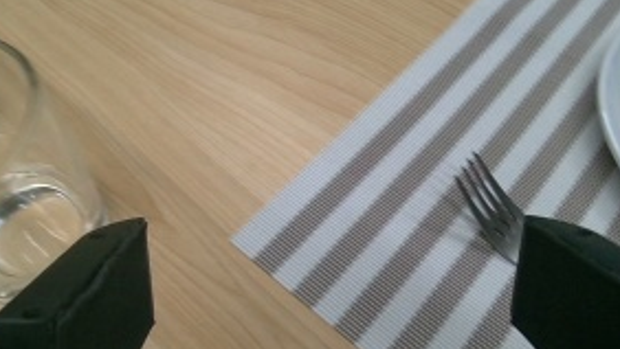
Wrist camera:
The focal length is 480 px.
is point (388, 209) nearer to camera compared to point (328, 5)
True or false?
true
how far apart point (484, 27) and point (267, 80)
approx. 0.136 metres
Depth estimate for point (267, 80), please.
approx. 0.266 metres
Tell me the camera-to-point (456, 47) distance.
approx. 0.286 metres
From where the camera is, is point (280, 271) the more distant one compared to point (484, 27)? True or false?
false
